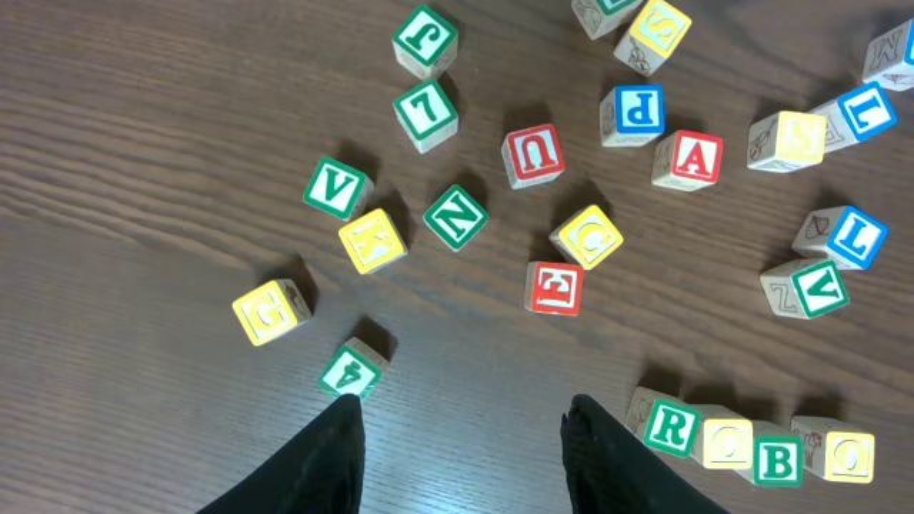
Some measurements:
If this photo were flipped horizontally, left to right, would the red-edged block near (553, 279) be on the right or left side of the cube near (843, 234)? Right.
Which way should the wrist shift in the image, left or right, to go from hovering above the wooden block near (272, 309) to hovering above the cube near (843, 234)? Right.
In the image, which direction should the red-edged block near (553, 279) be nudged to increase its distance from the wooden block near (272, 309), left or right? Right.
